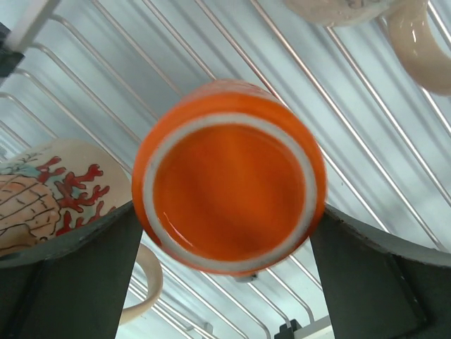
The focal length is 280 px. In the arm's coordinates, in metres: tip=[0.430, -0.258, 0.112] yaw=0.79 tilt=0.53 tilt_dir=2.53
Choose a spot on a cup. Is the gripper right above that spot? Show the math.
Cup: at (420, 54)
Where the gripper would land: (224, 204)
Offset right in the image ≈ 0.092 m
Offset up in the image ≈ 0.075 m
Image right, in the arm's axes = (cos(yaw), sin(yaw)) = (cos(0.79), sin(0.79)) = (0.704, 0.710)
Image up, in the arm's axes = (-sin(yaw), cos(yaw)) = (-0.710, 0.704)
Move = offset right × image right + offset up × image up = 0.092 × (0.704, 0.710) + 0.075 × (-0.710, 0.704) = (0.012, 0.118) m
Target = tip + move = (0.430, -0.258) + (0.012, 0.118) = (0.442, -0.140) m
Distance to move = √(0.012² + 0.118²) = 0.119 m
Lined up (within 0.02 m)? 0.119 ≥ 0.02, so no
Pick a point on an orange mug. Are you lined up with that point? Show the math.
Orange mug: at (229, 176)
Where the gripper would land: (224, 204)
Offset right in the image ≈ 0.005 m
Offset up in the image ≈ 0.029 m
Image right, in the arm's axes = (cos(yaw), sin(yaw)) = (cos(0.79), sin(0.79)) = (0.704, 0.710)
Image up, in the arm's axes = (-sin(yaw), cos(yaw)) = (-0.710, 0.704)
Move = offset right × image right + offset up × image up = 0.005 × (0.704, 0.710) + 0.029 × (-0.710, 0.704) = (-0.017, 0.024) m
Target = tip + move = (0.430, -0.258) + (-0.017, 0.024) = (0.413, -0.234) m
Distance to move = √((-0.017)² + 0.024²) = 0.029 m
Lined up (within 0.02 m)? 0.029 ≥ 0.02, so no
